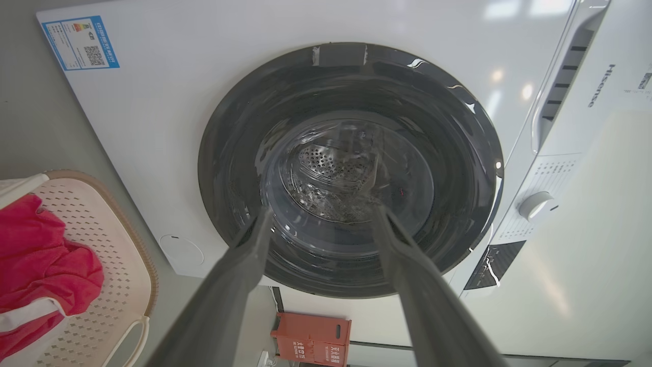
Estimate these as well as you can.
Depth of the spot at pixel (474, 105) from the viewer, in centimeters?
Around 30.3 cm.
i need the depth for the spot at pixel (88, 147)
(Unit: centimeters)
45.1 cm or so.
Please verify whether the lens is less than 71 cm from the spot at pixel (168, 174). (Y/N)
Y
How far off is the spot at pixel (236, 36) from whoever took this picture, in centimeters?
Roughly 32.6 cm from the viewpoint.
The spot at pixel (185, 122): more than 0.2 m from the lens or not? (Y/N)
Y
